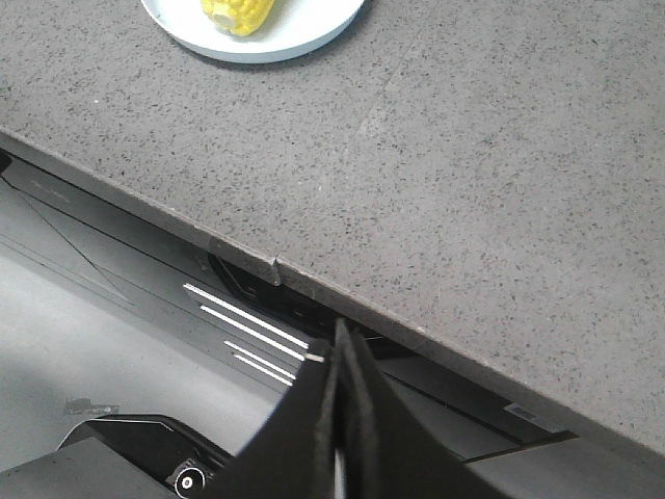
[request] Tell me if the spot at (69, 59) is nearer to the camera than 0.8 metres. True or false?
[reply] True
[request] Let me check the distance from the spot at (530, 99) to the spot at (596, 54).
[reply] 0.07 metres
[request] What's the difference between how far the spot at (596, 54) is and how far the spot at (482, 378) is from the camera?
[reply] 0.09 metres
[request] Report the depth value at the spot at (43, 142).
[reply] 0.35 metres
